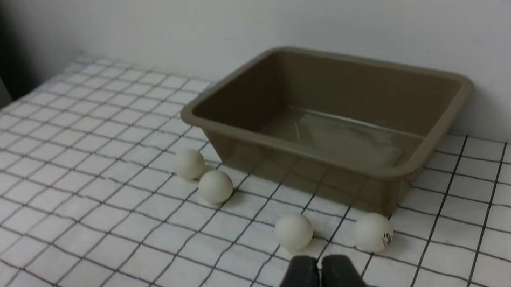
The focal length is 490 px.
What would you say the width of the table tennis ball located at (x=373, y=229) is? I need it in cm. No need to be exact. 4 cm
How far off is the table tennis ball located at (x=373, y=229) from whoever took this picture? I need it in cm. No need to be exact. 49 cm
